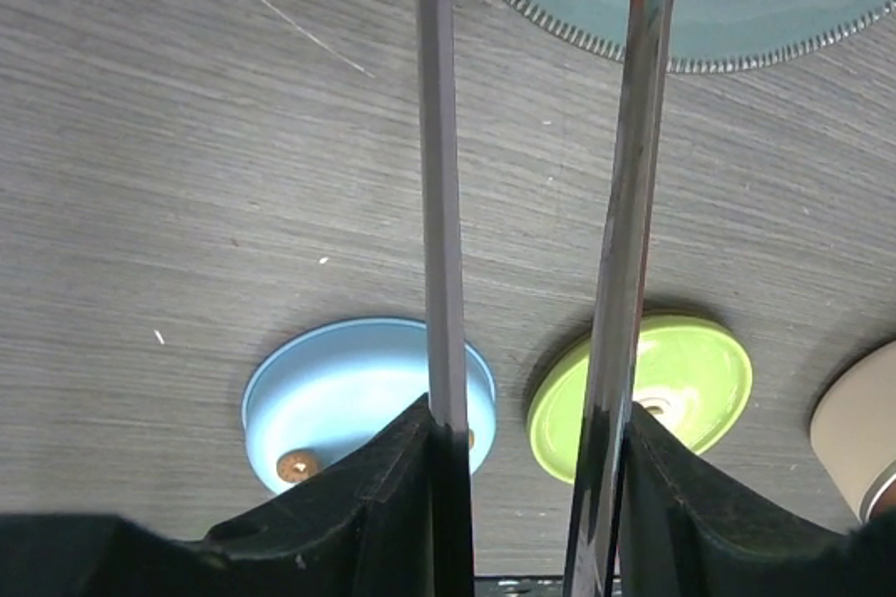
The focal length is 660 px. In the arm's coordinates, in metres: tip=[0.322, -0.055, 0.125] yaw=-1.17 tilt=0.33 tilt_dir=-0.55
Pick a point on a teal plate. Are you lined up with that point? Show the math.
Teal plate: pixel (761, 2)
Spot straight below the gripper: (527, 407)
Gap right in the picture ≈ 0.098 m
Gap up in the picture ≈ 0.060 m
Picture right, in the arm's axes = (cos(yaw), sin(yaw)) = (cos(-1.17), sin(-1.17)) = (0.390, -0.921)
Picture up, in the arm's axes = (-sin(yaw), cos(yaw)) = (0.921, 0.390)
Move = gap right × picture right + gap up × picture up = 0.098 × (0.390, -0.921) + 0.060 × (0.921, 0.390) = (0.093, -0.067) m
Goal = tip + move = (0.322, -0.055) + (0.093, -0.067) = (0.415, -0.122) m
Distance to move = √(0.093² + (-0.067)²) = 0.115 m
Lined up (within 0.02 m)? 0.115 ≥ 0.02, so no
